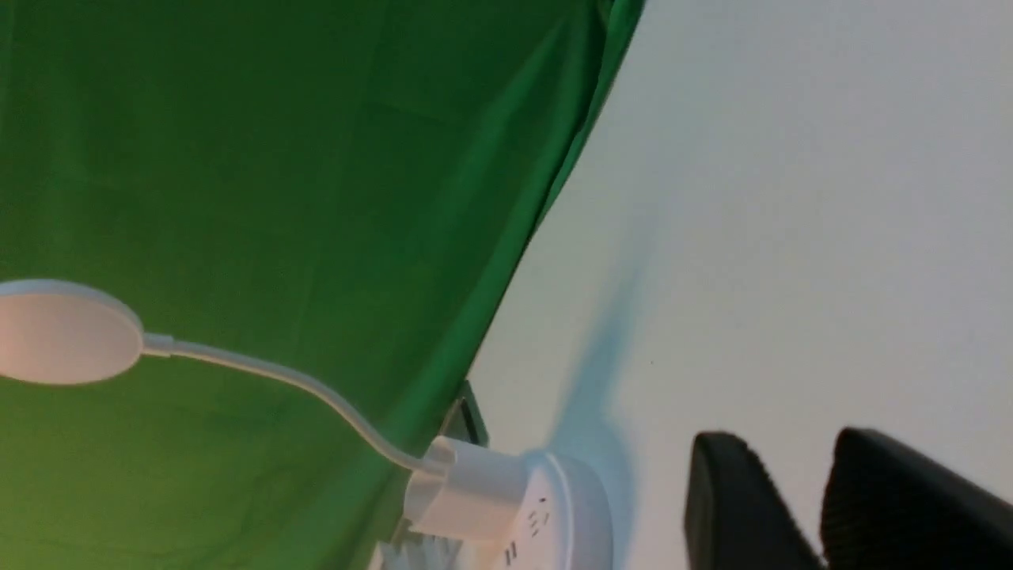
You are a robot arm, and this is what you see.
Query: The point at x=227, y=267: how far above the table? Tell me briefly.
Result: Its height is 0.238 metres.
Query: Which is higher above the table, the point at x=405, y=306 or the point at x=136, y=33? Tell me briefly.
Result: It's the point at x=136, y=33.
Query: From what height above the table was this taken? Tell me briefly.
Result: The camera is at 0.240 metres.
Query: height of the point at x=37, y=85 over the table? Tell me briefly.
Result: Its height is 0.407 metres.
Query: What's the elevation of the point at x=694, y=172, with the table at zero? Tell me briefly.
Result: It's 0.000 metres up.
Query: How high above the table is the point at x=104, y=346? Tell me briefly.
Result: Its height is 0.284 metres.
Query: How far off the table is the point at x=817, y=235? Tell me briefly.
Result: Its height is 0.000 metres.
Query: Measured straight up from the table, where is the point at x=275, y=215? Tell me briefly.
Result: Its height is 0.216 metres.
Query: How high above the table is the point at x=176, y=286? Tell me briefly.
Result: Its height is 0.272 metres.
